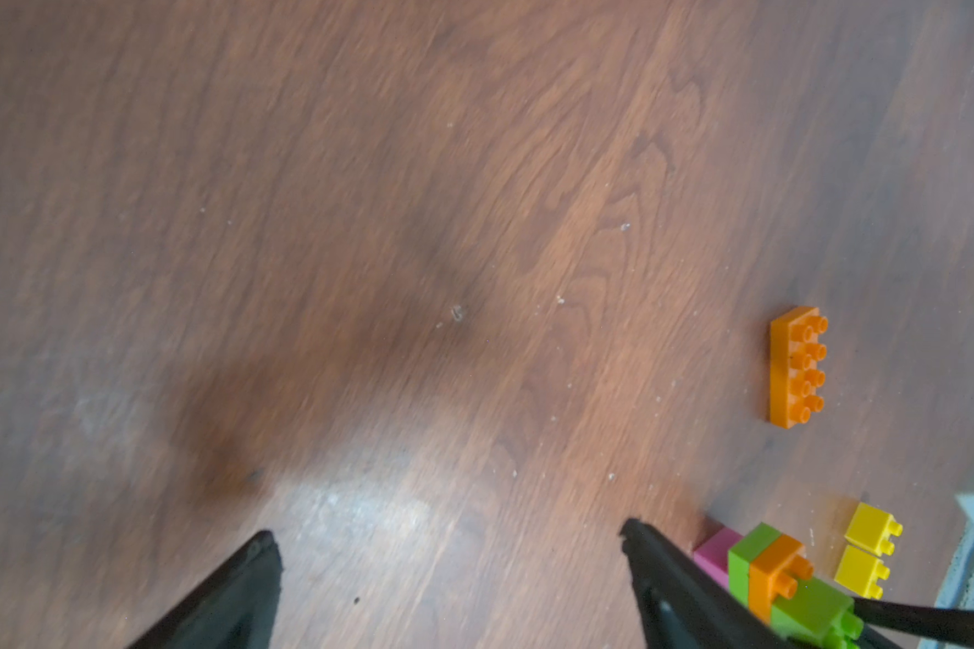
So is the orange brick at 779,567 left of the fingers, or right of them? right
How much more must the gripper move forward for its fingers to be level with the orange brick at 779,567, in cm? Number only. 4.9
